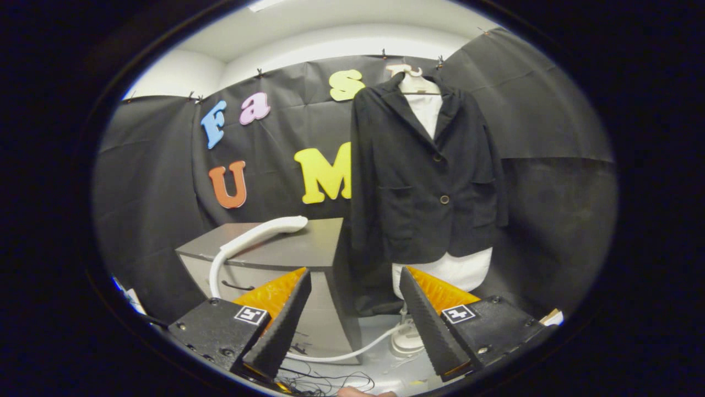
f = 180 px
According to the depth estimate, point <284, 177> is 0.894 m from the camera.
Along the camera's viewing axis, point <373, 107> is 0.448 m out.
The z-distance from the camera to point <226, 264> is 0.322 m.
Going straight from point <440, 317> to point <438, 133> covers 0.504 m.
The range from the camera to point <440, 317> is 0.066 m.
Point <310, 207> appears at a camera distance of 0.928 m.
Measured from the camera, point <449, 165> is 0.441 m away.
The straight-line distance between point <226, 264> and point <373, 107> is 0.630 m.
